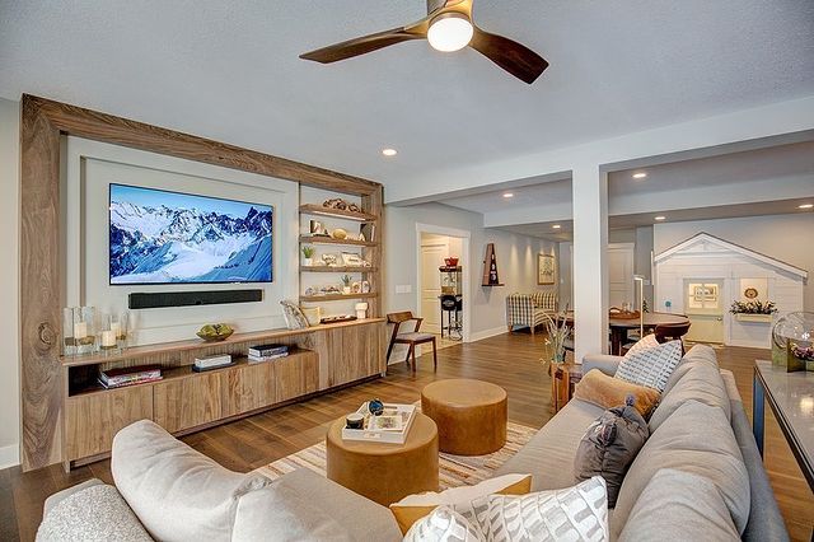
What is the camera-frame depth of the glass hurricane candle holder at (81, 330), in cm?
285.5
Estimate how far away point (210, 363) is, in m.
3.326
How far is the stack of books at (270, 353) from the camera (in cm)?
368.2
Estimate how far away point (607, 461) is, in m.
1.384
